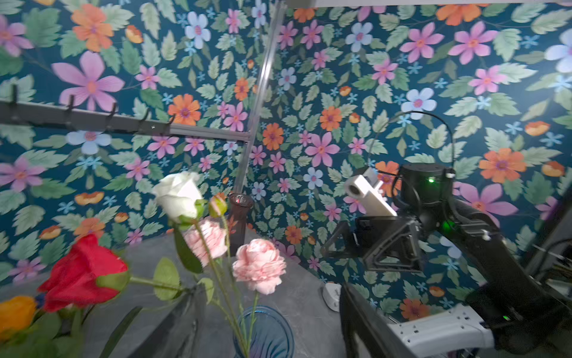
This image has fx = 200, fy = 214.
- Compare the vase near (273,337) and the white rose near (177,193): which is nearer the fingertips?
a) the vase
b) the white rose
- b
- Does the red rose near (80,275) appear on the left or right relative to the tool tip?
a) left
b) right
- a
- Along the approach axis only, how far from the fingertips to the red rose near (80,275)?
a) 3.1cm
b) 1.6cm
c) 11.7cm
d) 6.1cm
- d
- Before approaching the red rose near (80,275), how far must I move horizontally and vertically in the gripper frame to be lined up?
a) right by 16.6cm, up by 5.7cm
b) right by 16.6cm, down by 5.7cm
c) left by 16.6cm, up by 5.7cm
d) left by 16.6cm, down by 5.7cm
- d
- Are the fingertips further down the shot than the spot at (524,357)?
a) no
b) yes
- a
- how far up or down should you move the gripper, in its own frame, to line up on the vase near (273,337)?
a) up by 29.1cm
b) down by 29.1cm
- b
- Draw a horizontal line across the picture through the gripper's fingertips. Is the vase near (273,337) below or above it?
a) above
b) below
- b
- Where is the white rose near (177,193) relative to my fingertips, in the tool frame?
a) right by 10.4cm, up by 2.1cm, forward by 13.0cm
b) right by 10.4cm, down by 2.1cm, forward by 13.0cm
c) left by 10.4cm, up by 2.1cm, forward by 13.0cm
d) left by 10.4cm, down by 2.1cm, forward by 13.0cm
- d
